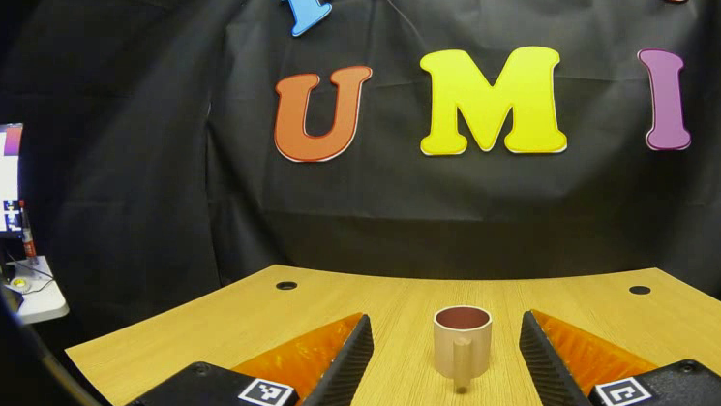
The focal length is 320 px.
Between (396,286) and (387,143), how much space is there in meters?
0.365

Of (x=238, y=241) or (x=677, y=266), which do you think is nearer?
(x=677, y=266)

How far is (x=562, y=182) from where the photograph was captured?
557mm

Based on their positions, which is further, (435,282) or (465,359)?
(435,282)

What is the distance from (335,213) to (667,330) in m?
0.735

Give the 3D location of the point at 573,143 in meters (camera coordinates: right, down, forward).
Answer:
(0.456, -0.148, 0.545)

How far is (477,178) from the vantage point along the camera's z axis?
0.629 m

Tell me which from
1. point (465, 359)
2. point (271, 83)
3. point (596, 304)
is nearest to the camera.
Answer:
point (465, 359)

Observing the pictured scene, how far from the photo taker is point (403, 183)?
2.278 ft

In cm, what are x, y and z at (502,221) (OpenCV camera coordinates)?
(30.3, 4.8, 61.3)

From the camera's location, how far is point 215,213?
0.859m

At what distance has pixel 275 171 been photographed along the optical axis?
82.5 cm

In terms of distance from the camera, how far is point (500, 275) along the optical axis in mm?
624

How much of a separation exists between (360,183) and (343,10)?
1.957 ft

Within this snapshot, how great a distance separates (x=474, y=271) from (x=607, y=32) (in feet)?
2.525

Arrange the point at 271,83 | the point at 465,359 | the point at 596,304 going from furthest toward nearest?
the point at 271,83, the point at 596,304, the point at 465,359

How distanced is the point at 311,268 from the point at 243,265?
0.236 metres

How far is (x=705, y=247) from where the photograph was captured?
0.376 meters

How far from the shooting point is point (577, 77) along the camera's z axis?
0.529 meters

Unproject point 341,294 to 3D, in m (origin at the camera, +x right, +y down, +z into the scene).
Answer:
(-0.048, 0.208, 0.611)

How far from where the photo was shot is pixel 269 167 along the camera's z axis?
83.2cm

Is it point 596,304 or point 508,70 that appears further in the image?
point 508,70

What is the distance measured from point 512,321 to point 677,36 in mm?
968
